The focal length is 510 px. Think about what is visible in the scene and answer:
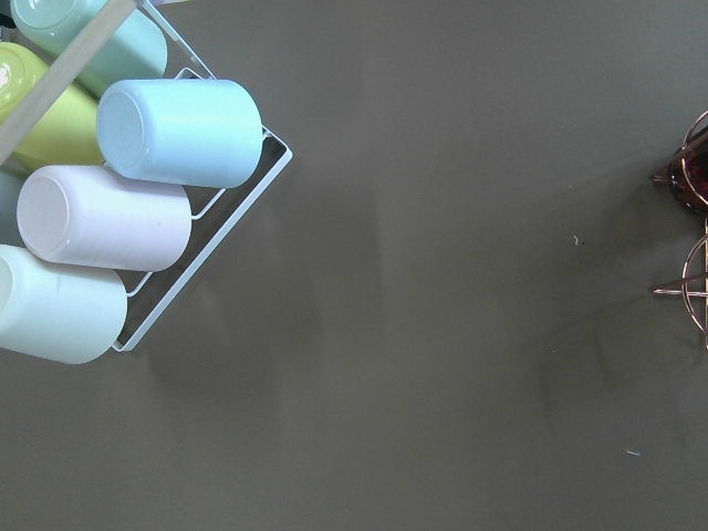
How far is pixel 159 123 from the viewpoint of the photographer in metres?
0.30

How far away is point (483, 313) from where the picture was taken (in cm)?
41.1

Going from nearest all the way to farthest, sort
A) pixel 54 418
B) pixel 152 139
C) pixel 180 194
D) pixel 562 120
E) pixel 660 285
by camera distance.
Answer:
pixel 152 139 → pixel 180 194 → pixel 660 285 → pixel 562 120 → pixel 54 418

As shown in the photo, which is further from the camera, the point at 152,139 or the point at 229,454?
the point at 229,454

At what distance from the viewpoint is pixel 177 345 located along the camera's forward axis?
44.5cm

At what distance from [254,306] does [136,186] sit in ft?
0.49

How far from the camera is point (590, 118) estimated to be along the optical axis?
1.378 ft

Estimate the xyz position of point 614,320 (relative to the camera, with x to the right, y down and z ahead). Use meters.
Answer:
(0.200, 0.040, 0.396)

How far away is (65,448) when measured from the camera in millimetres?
447

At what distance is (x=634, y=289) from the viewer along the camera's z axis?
0.40 m

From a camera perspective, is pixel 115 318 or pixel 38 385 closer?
pixel 115 318

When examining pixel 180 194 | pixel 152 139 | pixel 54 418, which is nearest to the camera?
pixel 152 139

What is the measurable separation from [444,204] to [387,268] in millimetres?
71

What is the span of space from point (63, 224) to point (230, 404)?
203 mm

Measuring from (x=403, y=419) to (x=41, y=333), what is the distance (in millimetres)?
261

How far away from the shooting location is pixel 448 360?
41.0cm

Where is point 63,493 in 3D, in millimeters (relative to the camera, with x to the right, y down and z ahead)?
(-251, 195, 442)

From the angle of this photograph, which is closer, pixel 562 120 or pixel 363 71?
pixel 562 120

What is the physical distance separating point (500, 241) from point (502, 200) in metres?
0.03

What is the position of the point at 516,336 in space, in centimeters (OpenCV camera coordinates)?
(12.7, 5.4, 40.5)

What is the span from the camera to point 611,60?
1.390 feet

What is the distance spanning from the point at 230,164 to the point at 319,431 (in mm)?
222

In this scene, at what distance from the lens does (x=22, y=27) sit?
32.9cm
